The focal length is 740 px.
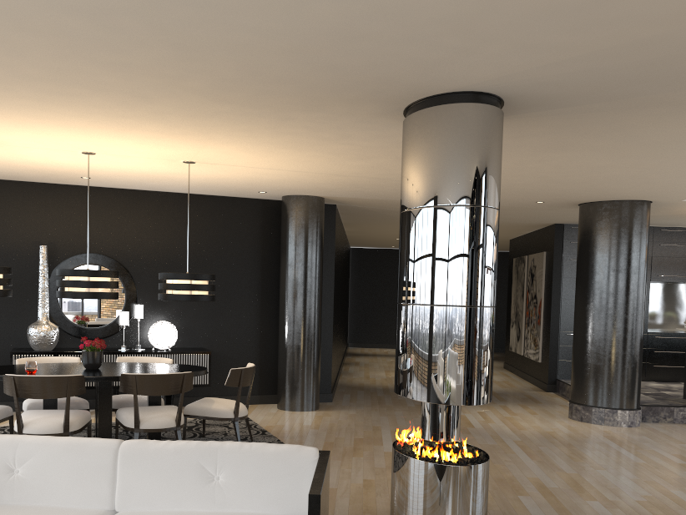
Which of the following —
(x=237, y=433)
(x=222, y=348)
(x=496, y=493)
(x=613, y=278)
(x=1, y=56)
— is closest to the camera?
(x=1, y=56)

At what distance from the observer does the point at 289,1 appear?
3.16m

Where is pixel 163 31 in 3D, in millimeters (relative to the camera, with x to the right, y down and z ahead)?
(-831, -1042, 3570)

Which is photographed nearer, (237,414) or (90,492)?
(90,492)

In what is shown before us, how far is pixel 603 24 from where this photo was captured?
3.29 m

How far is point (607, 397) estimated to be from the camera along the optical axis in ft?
28.9

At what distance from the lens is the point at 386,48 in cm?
371

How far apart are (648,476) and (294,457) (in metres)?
4.20

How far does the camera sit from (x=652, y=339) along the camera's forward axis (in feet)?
38.6

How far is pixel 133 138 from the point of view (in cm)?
611

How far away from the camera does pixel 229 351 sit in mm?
9649

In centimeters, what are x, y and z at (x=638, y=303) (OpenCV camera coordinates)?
(355, 55, 881)

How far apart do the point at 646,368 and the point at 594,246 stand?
377 cm

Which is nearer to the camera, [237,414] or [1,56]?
[1,56]

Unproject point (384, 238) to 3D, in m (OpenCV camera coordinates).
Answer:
(0.92, -0.41, 16.42)

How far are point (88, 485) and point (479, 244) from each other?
251 cm

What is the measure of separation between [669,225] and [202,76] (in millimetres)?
9582

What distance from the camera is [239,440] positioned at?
6.88 m

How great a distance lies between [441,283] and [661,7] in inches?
74.0

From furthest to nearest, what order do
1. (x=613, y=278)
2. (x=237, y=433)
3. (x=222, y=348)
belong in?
(x=222, y=348) > (x=613, y=278) > (x=237, y=433)

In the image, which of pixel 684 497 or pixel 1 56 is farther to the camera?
pixel 684 497

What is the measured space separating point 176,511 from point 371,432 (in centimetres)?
476

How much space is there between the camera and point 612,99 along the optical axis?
176 inches
